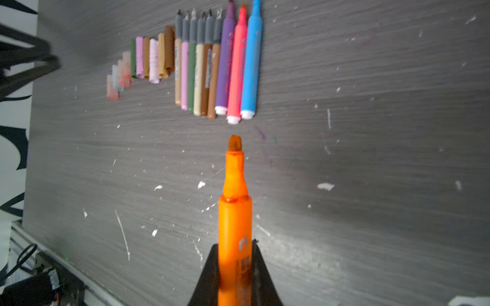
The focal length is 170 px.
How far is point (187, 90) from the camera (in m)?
0.22
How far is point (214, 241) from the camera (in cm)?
20.0
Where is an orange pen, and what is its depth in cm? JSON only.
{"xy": [235, 201], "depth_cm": 7.0}
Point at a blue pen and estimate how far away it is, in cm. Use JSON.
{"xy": [254, 35], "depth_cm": 17.6}
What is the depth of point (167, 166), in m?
0.24
